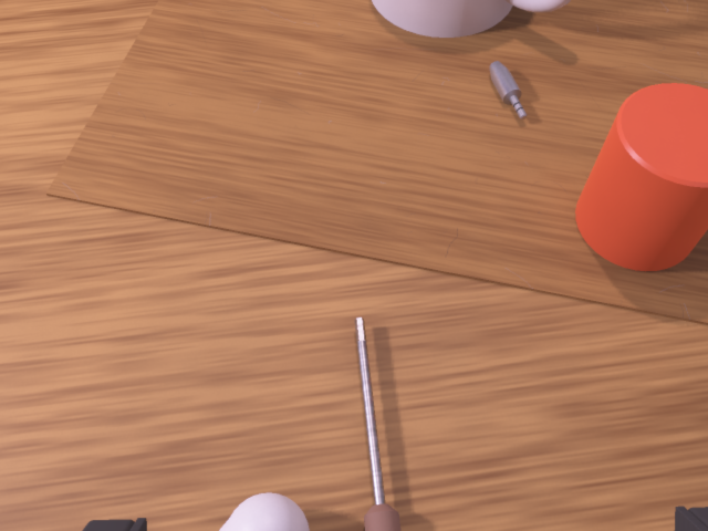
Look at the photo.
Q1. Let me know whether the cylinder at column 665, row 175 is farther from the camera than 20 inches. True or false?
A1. False

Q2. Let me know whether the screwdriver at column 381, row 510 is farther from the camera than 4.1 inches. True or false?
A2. True

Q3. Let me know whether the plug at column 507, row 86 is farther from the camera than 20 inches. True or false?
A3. False

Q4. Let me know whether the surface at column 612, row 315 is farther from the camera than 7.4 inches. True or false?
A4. True

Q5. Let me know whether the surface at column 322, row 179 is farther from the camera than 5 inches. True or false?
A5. True

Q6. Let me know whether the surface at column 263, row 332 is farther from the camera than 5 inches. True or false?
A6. True

